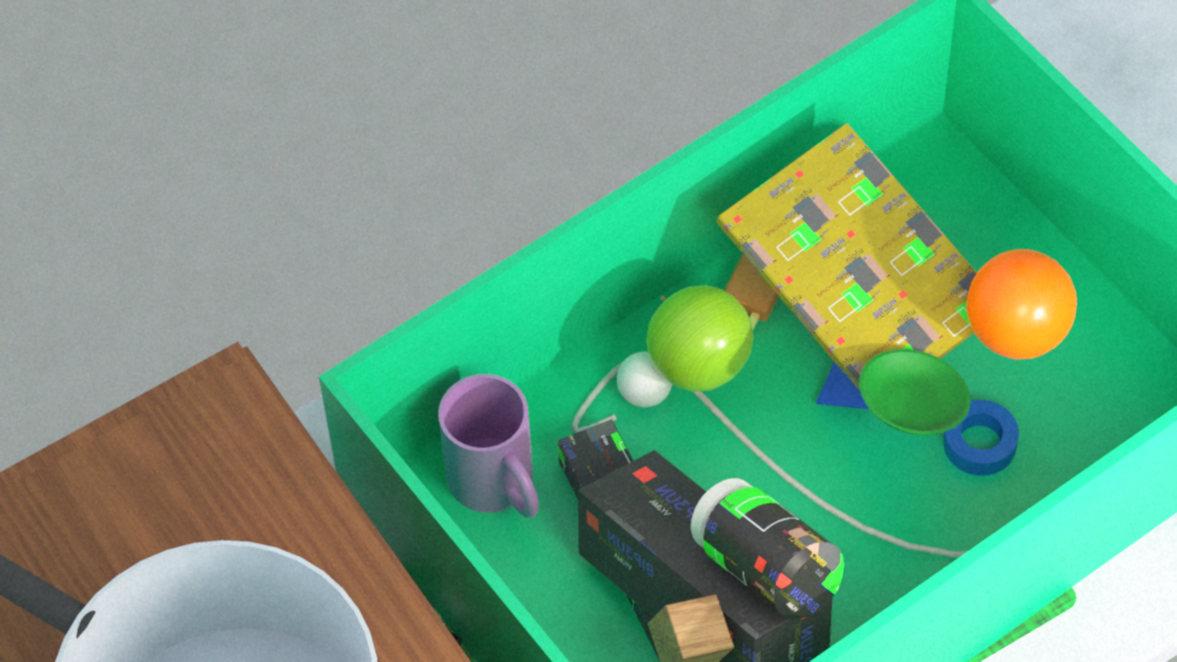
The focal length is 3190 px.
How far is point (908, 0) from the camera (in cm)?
376.4
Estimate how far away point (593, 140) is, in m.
3.668
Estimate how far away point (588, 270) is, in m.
2.422
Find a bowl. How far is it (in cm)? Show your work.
Pixel: (914, 392)
Edges: (861, 392), (968, 392)
Size in pixels = 968 − 861 = 107 px
Real size ≈ 8.1 cm
Distance = focal length × real size ÷ size in pixels = 3190 × 8.1 ÷ 107 = 241.5 cm
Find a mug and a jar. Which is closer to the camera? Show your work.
Mug: at (487, 445), depth ≈ 245.3 cm
Jar: at (767, 548), depth ≈ 220.8 cm
Compare the depths: 220.8 < 245.3
Closer: jar
